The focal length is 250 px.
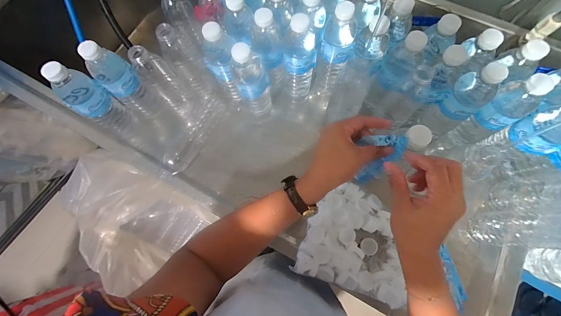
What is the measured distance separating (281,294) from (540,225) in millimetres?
492

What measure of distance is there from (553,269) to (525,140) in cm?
28.1

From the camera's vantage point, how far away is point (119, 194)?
76.5 cm

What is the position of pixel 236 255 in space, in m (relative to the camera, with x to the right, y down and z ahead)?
(-0.061, 0.137, 0.355)

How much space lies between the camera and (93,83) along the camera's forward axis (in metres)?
0.48

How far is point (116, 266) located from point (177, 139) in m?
0.51

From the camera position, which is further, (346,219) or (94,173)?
(94,173)

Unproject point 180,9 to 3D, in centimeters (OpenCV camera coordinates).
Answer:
(-19.5, -28.9, 49.6)

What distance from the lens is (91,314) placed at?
0.740 ft

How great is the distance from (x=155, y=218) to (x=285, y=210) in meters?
0.82

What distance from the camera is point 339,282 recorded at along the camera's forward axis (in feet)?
1.50

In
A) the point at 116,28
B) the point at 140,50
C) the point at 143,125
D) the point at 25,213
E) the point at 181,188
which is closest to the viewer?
the point at 140,50

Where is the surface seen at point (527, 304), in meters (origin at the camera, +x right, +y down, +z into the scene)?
(1.176, 0.697, 1.209)

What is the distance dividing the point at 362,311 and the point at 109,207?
110.8 centimetres

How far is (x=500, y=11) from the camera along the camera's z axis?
54.6 cm

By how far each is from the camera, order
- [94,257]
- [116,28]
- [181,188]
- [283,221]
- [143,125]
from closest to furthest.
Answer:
[283,221], [181,188], [143,125], [94,257], [116,28]

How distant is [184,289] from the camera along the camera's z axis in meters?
0.31

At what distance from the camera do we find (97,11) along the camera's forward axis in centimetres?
97.2

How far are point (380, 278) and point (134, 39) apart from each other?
125.9 centimetres

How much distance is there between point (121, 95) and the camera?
0.54 meters

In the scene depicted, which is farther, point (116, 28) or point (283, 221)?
point (116, 28)

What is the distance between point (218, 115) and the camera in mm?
593

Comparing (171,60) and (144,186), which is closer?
(171,60)
